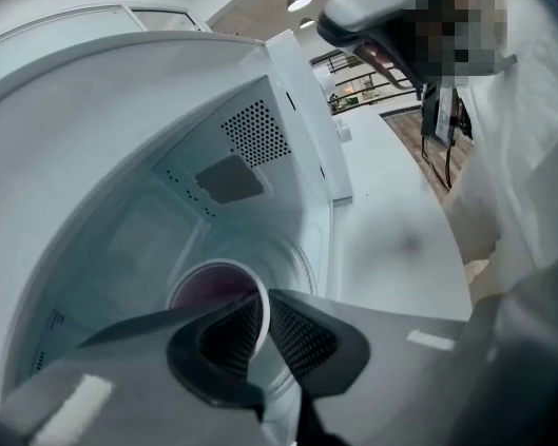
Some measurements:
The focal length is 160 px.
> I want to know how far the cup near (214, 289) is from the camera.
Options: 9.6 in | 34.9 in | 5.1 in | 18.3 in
5.1 in
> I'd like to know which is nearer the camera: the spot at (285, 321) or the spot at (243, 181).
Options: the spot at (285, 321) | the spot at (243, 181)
the spot at (285, 321)
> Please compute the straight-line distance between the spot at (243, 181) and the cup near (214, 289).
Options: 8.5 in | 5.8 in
5.8 in
